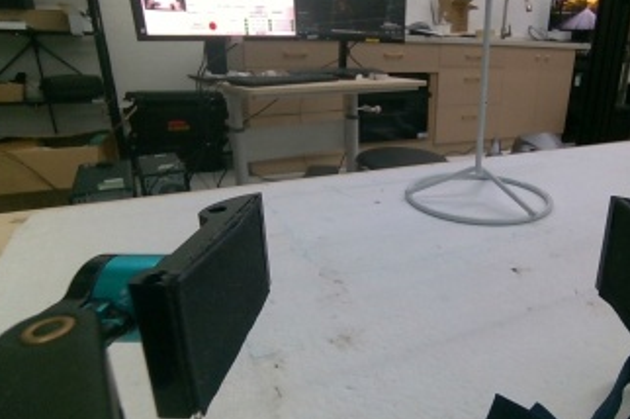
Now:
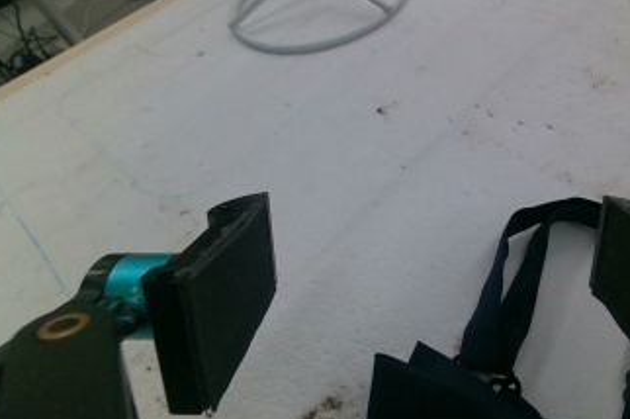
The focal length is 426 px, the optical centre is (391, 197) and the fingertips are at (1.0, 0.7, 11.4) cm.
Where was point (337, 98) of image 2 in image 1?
[479, 253]
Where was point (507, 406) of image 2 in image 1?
out of view
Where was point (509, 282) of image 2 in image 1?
out of view
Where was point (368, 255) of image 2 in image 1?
[487, 355]
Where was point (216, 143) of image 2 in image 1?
[375, 251]
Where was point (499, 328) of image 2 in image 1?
out of view
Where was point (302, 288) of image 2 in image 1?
[422, 359]
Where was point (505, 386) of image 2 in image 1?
out of view
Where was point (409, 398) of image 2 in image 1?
out of view
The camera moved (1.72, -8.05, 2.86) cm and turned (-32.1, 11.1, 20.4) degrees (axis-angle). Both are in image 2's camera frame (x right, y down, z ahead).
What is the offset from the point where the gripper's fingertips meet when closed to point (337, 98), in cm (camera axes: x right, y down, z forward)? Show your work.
Same point in image 1: (479, 253)
Lens distortion: small
Corrected for the turn = (479, 253) rotated by (32.1, -11.1, -20.4) degrees = (369, -15)
Disparity in y = -15 - 98 = -113 px
Pixels from centre = -15 - 197 = -212 px
Depth = (focal length * move down - pixels from centre * move ahead) / disparity = (426 * (-8.05) - (-212) * 2.86) / (-113) = (-3429.3 - (-606.32)) / (-113) = -2822.98 / (-113) = 25.0 cm
Right of the camera = (x - centre x) * depth / focal length = (337 - 391) * 25.0 / 426 = -3.2 cm
Down from the camera = (y - centre y) * depth / focal length = (98 - 197) * 25.0 / 426 = -5.8 cm
Offset = (right, down, depth) - fingertips = (-3.2, -5.8, 25.0) - (1.0, 0.7, 11.4) = (-4.2, -6.5, 13.6) cm
Would the fingertips close on that exact spot? no
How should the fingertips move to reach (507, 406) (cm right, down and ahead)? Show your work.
Same point in image 1: out of view, so can't triangulate
Estimated depth: about 12.9 cm
Right of the camera = (x - centre x) * depth / focal length = (507 - 391) * 12.9 / 426 = 3.5 cm
Down from the camera = (y - centre y) * depth / focal length = (406 - 197) * 12.9 / 426 = 6.3 cm
Offset = (right, down, depth) - fingertips = (3.5, 6.3, 12.9) - (1.0, 0.7, 11.4) = (2.5, 5.6, 1.5) cm
Would the fingertips close on that exact spot? no
